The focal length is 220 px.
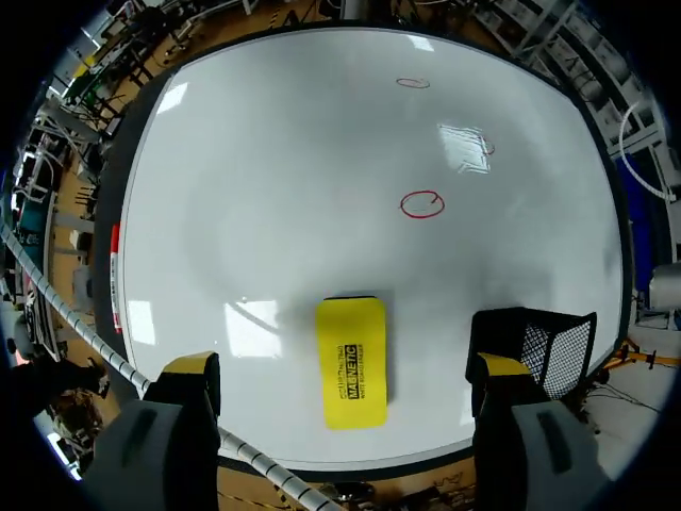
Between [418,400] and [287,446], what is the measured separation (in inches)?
5.54

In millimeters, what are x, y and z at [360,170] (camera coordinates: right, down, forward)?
(12, -79, 185)

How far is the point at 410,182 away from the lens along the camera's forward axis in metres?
0.18

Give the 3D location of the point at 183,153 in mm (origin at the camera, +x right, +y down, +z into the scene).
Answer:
(-187, -123, 186)

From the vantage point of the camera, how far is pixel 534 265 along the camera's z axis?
0.18 metres

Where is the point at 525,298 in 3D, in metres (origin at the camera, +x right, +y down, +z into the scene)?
(0.188, 0.040, 0.178)

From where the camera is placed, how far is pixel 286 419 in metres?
0.17

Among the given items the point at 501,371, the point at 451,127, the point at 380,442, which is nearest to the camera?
the point at 501,371

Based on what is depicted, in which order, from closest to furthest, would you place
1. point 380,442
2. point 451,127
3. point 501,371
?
point 501,371 → point 380,442 → point 451,127

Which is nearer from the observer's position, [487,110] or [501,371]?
[501,371]

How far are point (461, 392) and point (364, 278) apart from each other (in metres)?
0.15

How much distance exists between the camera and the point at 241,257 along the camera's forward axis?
0.587 feet

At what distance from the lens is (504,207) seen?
185 millimetres

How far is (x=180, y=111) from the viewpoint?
0.19 m

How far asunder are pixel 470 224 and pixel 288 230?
16.3cm

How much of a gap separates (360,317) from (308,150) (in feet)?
0.50

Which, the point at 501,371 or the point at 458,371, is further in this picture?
the point at 458,371

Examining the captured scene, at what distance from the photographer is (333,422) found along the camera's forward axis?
5.76 inches

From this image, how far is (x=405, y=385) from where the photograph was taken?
172 millimetres

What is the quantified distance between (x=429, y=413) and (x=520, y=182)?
0.27m

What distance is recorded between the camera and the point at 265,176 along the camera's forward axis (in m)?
0.18

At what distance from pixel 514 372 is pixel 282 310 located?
0.540 feet
